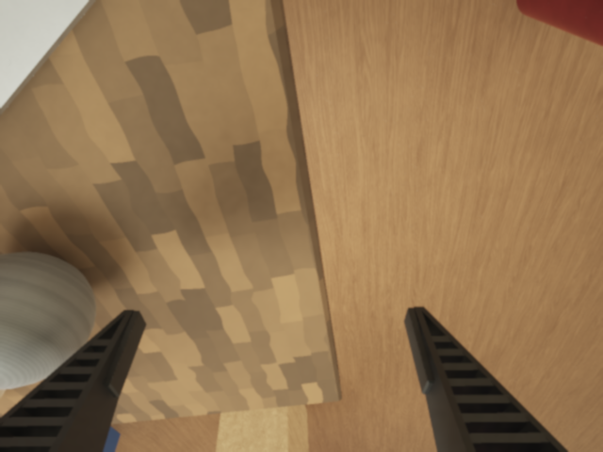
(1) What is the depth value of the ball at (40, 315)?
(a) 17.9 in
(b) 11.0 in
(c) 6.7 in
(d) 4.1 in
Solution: d
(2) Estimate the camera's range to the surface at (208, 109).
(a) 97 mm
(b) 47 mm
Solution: a
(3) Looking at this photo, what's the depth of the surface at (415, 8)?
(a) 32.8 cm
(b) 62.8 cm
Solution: b
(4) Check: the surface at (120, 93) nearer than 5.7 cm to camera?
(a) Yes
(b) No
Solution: b
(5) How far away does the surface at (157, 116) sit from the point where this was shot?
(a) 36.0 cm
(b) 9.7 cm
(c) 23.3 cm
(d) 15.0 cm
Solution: b
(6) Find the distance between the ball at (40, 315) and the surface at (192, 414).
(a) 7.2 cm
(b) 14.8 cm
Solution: b
